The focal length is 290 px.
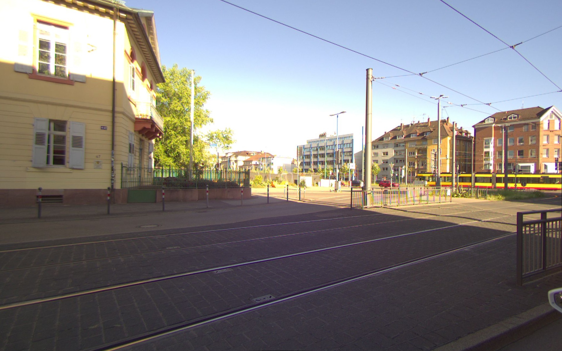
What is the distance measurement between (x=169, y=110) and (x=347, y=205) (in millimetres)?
47475

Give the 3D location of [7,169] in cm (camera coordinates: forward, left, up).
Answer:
(1183, 1132, 31)

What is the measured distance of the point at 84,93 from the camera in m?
13.2

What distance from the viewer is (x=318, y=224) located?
27.2ft

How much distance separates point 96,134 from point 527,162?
302 feet

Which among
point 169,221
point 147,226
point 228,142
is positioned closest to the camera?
point 147,226

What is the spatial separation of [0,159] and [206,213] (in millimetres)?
8770

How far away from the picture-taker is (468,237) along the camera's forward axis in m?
6.91

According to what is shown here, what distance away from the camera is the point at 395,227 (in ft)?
26.4

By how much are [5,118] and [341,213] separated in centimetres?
1403

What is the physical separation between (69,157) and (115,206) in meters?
3.17

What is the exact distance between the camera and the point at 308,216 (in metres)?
10.0

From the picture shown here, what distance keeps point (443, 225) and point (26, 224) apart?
12200 mm

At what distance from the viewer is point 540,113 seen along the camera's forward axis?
2808 inches

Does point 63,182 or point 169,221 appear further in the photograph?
point 63,182

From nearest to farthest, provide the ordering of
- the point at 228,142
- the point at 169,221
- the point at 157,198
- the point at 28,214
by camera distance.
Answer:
the point at 169,221 < the point at 28,214 < the point at 157,198 < the point at 228,142

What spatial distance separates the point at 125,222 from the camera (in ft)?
28.9

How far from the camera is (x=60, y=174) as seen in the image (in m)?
12.8

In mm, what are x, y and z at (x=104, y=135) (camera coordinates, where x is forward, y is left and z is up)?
(13621, 8462, 1907)

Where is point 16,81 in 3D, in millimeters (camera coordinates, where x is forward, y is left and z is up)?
(11912, 11033, 3829)

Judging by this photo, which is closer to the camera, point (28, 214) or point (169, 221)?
point (169, 221)

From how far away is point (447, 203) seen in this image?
15901 millimetres

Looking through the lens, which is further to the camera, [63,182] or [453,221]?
[63,182]
